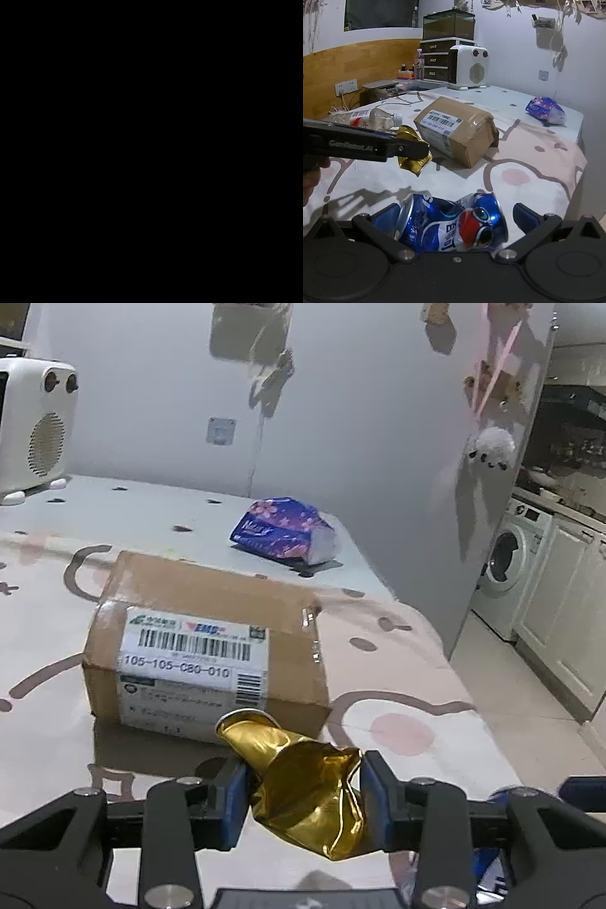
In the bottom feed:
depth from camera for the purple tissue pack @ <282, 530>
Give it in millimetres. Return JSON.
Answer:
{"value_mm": 595}
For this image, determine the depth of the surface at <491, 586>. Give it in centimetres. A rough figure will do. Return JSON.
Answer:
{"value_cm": 288}
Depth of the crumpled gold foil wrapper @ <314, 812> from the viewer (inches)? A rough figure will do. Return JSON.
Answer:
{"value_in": 5}
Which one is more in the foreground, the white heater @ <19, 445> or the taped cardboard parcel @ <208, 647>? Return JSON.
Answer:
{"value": "taped cardboard parcel"}
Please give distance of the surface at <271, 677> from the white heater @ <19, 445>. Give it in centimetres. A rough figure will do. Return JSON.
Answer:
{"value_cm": 64}
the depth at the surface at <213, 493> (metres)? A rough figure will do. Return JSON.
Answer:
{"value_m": 0.98}
